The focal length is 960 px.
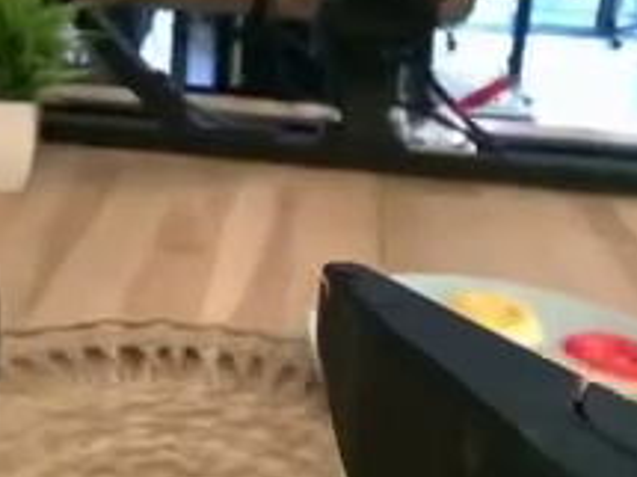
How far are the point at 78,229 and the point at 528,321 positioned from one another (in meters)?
0.271

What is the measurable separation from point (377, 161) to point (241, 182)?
11.2 cm

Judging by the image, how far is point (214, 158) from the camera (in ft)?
2.490

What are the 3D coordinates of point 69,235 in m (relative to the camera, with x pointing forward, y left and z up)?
(0.595, 0.157, 0.001)

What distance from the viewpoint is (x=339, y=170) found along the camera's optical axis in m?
0.765

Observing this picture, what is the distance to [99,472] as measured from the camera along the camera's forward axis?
38.1 cm

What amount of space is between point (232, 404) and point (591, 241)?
0.329m

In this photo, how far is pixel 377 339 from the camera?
0.094m

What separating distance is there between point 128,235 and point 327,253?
124mm

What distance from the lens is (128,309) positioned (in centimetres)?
51.3

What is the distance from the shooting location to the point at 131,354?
0.465m

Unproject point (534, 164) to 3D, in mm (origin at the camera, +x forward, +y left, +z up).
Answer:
(766, -153, 57)

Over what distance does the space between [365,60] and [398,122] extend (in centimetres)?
5.4

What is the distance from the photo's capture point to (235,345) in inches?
19.20

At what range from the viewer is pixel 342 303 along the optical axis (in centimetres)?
10.3

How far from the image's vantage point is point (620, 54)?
4235 mm

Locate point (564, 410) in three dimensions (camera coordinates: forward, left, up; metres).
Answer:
(0.078, -0.017, -0.012)
